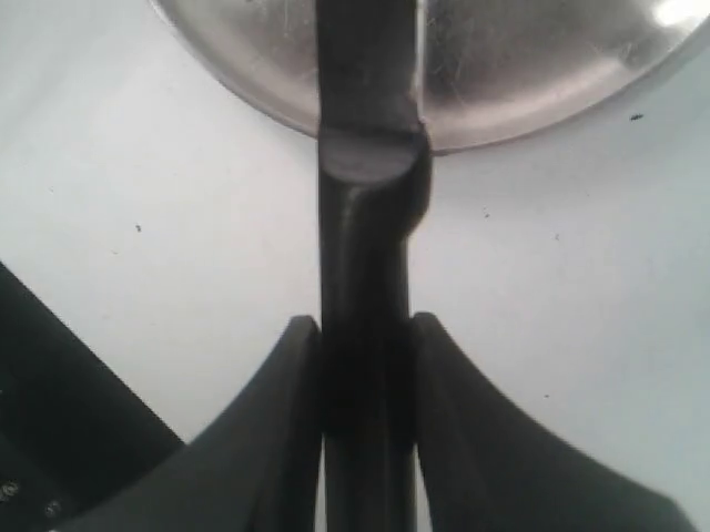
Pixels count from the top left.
**how far away is point (455, 93) from the camera in this shot
No need to be exact. Tell me briefly.**
Approximately 211 millimeters.

**how far away is point (496, 84) from the camera in this shot
No need to be exact. Tell me briefly.**
Approximately 208 millimeters.

**how far away is point (572, 372) from the camera in this shot
No need to be exact. Tell me briefly.**
Approximately 242 millimeters.

**how far away is point (205, 242) from the camera in this shot
No need to be exact. Tell me briefly.**
Approximately 261 millimeters.

**how far away is point (653, 279) from the camera in this shot
No need to be exact. Tell me briefly.**
Approximately 227 millimeters.

